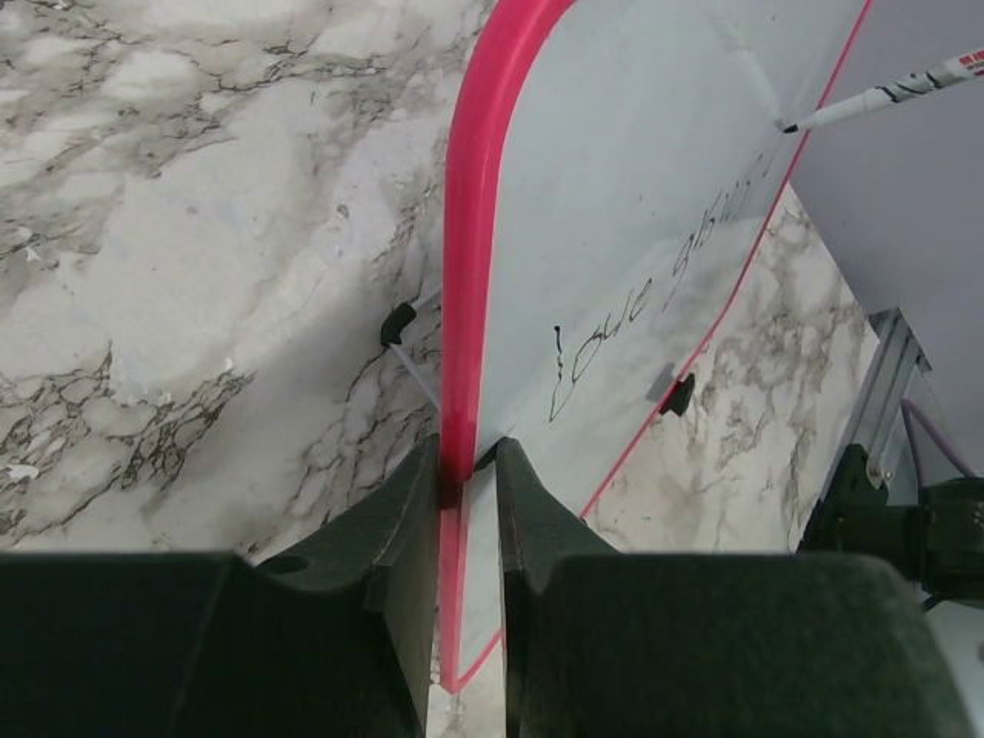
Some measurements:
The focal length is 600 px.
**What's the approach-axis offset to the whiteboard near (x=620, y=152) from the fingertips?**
3.1 centimetres

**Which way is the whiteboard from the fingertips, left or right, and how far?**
3.2 centimetres right

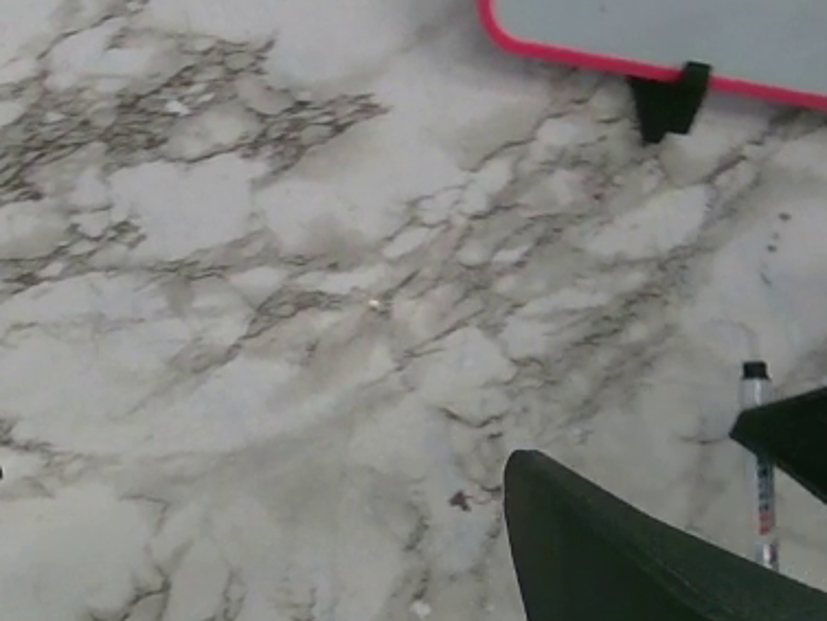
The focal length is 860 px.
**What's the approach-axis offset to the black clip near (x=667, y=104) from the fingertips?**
25.5 centimetres

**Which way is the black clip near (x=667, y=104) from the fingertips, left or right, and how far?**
17.8 centimetres right

